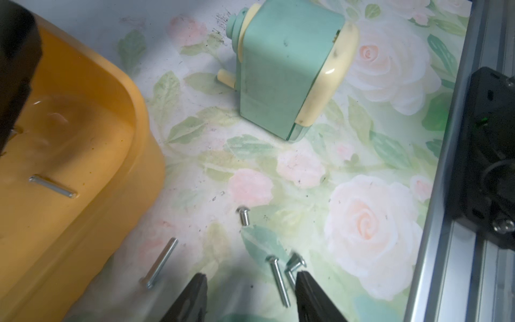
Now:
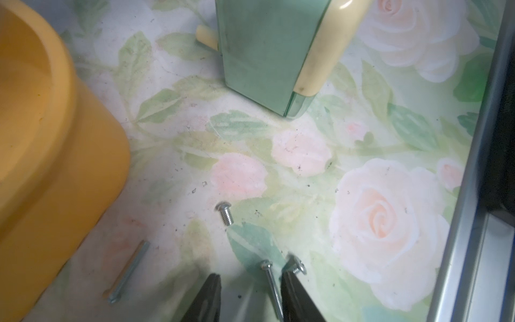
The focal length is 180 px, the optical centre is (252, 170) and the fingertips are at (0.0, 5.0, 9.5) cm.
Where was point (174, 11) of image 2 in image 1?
[198, 55]
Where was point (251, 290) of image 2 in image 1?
[261, 281]
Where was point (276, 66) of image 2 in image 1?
[282, 105]
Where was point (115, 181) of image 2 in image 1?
[154, 192]
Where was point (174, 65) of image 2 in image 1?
[197, 98]
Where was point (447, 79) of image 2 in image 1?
[416, 112]
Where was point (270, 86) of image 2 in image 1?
[277, 118]
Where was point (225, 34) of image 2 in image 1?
[245, 81]
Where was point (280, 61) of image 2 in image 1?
[285, 101]
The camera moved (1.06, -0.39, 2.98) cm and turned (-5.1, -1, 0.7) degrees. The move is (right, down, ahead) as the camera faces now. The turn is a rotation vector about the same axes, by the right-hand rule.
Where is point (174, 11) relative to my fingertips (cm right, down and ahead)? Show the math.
In image 1: (198, 55)
Lens distortion: small
Without the rotation = (198, 55) rotated by (5.1, 1, -0.7) degrees = (196, 32)
Disparity in x = 196 - 174 = 22 px
Pixels from centre = 196 - 252 = -56 px
Depth = (focal length * move right - pixels from centre * move ahead) / disparity = (180 * 1.06 - (-56) * 2.98) / 22 = (190.8 - (-166.88)) / 22 = 357.68 / 22 = 16.3 cm
Right of the camera ~ -7.0 cm
Down from the camera ~ -13.5 cm
Offset = (right, down, depth) - fingertips = (-7.0, -13.5, 16.3) - (0.0, 5.0, 9.5) = (-7.0, -18.5, 6.8) cm
Between the fingers? no
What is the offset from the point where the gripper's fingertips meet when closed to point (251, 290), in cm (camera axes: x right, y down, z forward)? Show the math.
In image 1: (261, 281)
Lens distortion: small
Without the rotation = (261, 281) rotated by (5.1, 1, -0.7) degrees = (265, 260)
Disparity in y = 260 - 290 = -30 px
Pixels from centre = 260 - 170 = 90 px
Depth = (focal length * move down - pixels from centre * move ahead) / disparity = (180 * (-0.39) - 90 * 2.98) / (-30) = (-70.2 - 268.2) / (-30) = -338.4 / (-30) = 11.3 cm
Right of the camera ~ 0.0 cm
Down from the camera ~ 7.0 cm
Offset = (right, down, depth) - fingertips = (0.0, 7.0, 11.3) - (0.0, 5.0, 9.5) = (0.0, 2.0, 1.8) cm
Between the fingers? no
